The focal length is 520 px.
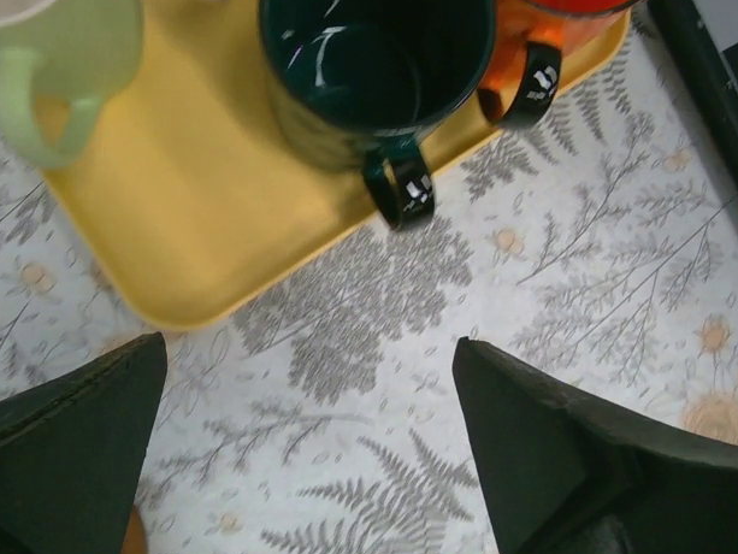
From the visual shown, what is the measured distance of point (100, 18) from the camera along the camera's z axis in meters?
0.19

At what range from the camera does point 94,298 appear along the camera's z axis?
0.25m

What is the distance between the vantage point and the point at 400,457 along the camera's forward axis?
0.28 m

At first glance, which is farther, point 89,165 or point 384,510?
point 384,510

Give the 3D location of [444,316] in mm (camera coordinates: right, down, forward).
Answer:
(40, 21, 285)

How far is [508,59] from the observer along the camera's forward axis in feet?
0.77

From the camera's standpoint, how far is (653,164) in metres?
0.31

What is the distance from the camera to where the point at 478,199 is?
0.29 m

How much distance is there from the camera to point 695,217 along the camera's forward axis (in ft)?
1.02

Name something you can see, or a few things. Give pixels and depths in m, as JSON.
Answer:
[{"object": "yellow tray", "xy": [166, 199], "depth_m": 0.259}]

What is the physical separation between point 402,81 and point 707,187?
7.28 inches

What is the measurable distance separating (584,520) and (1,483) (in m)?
0.09

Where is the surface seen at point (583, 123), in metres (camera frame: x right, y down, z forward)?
(0.118, -0.085, 0.300)

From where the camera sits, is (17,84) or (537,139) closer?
(17,84)

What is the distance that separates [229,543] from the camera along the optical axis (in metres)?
0.26

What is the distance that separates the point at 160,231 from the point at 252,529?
164 mm

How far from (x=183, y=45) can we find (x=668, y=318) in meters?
0.30
